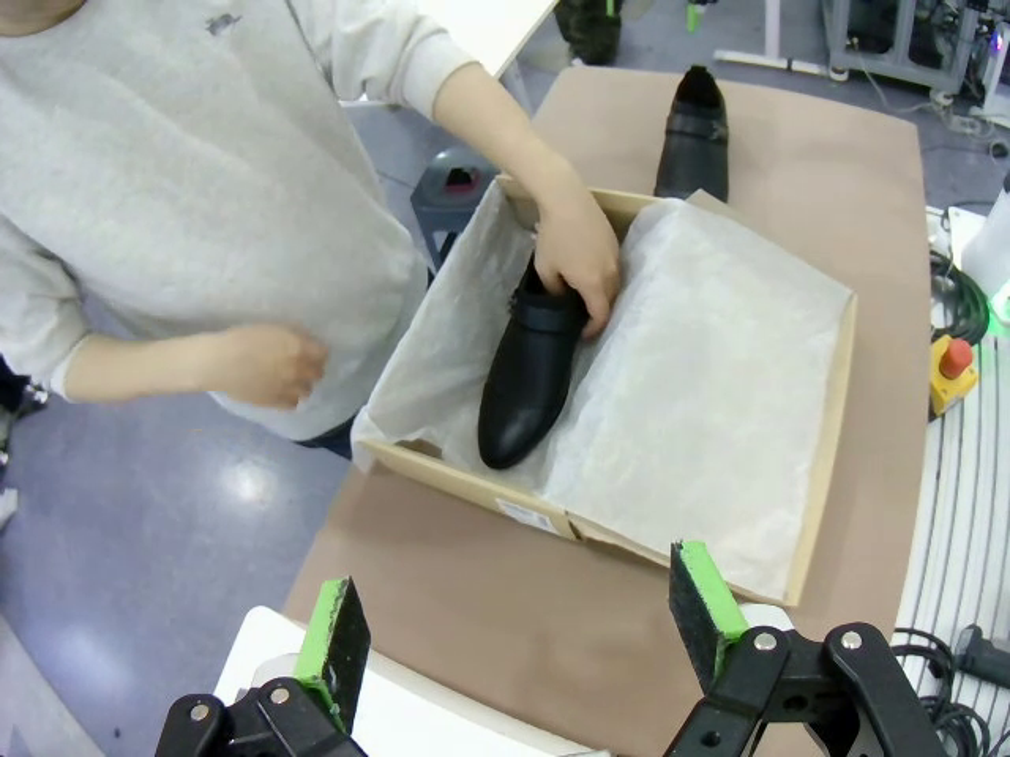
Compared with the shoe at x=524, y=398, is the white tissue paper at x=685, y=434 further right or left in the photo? right
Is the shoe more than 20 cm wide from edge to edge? no
